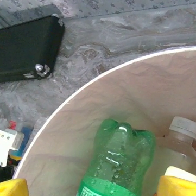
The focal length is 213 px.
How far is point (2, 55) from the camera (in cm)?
70.9
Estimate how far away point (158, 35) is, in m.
0.530
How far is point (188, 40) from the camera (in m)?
0.486
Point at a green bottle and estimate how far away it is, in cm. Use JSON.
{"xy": [114, 183], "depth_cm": 19.3}
